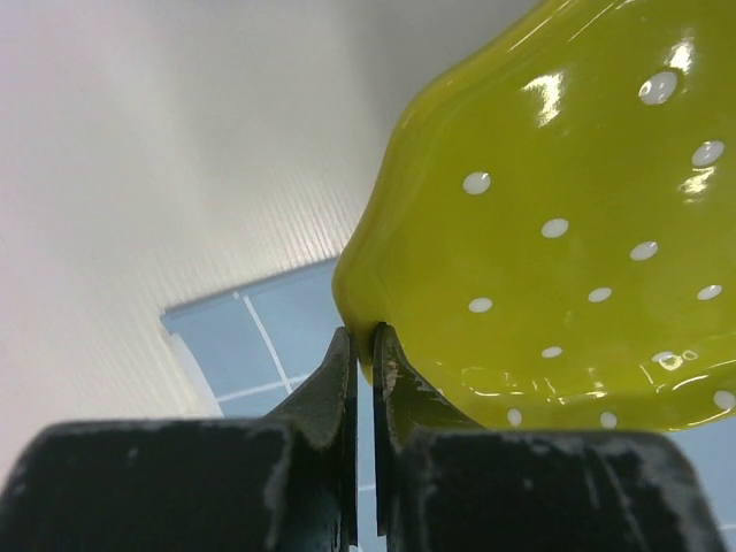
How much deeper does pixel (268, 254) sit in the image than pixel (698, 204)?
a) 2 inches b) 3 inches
b)

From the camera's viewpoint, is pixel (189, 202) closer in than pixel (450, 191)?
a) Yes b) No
b)

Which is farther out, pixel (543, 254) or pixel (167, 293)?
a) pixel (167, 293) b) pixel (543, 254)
a)

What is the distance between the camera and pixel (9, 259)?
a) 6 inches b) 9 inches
b)

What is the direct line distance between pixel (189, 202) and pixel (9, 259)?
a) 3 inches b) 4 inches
b)

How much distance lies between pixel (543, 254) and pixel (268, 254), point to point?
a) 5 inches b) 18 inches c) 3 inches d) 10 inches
a)

